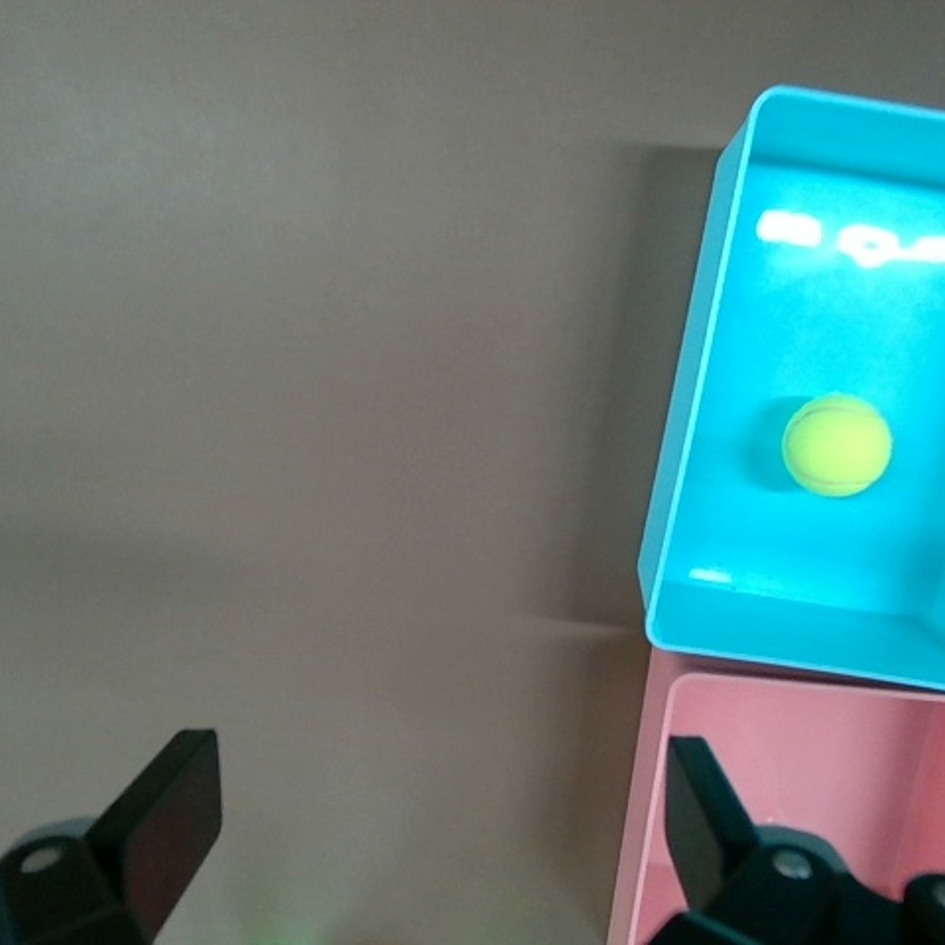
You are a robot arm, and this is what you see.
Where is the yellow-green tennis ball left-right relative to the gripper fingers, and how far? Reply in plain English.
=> For the yellow-green tennis ball: 22.5 cm to the right.
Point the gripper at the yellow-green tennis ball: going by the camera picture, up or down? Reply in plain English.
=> Looks like up.
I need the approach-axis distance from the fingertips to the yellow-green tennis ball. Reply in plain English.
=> It's 31.5 cm.
